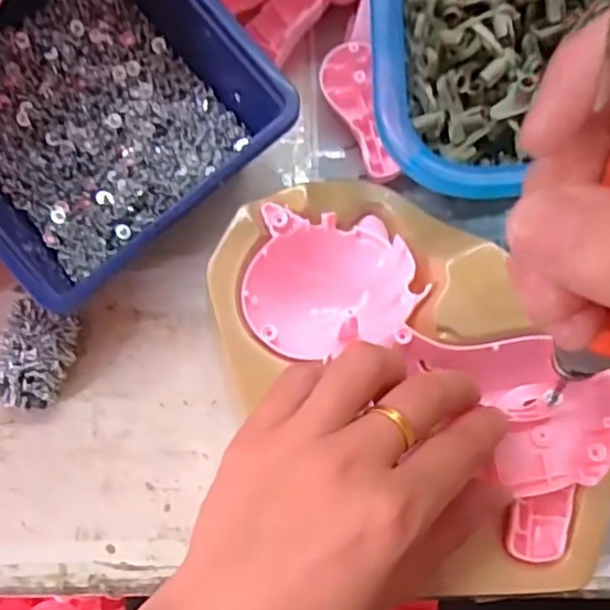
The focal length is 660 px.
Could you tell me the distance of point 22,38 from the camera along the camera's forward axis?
33.2cm

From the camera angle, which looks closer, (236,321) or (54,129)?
(236,321)

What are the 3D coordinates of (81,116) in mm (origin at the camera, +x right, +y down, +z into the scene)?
(-112, -92, 333)

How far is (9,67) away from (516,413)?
287 mm

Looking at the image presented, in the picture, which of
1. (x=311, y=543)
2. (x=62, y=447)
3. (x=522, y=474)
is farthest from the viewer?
(x=62, y=447)

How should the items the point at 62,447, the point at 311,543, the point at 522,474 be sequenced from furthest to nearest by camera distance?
the point at 62,447 → the point at 522,474 → the point at 311,543

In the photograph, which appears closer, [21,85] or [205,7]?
[205,7]

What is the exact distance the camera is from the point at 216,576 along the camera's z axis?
0.688ft

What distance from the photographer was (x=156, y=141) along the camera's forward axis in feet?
1.102

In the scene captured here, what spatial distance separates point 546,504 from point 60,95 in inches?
11.57

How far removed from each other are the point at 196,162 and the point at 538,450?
201mm

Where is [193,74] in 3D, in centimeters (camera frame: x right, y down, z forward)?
(-5.6, -11.1, 33.7)

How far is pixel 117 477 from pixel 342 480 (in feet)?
0.475

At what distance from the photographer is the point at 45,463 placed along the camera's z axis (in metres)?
0.308

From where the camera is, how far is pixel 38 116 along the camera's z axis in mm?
328

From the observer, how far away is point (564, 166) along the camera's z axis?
0.499ft

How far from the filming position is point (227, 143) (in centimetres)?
32.4

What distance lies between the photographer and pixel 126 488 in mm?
306

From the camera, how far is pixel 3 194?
1.043 feet

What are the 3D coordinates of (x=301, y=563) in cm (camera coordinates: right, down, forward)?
(-0.1, 8.2, 20.3)

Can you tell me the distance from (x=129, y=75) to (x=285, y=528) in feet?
0.779

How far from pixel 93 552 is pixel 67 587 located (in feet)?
0.064

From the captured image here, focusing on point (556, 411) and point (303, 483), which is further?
point (556, 411)
